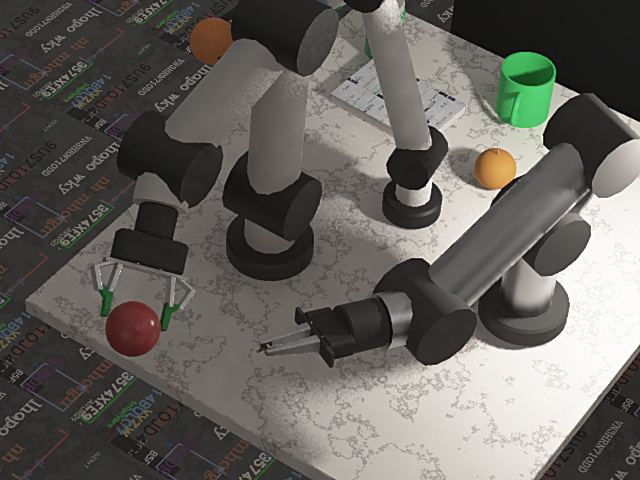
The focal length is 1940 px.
point (519, 62) camera distance (meters): 3.2
point (386, 460) vs the mug at (525, 89) farther: mug at (525, 89)
measured depth of point (515, 7) (meters): 3.7
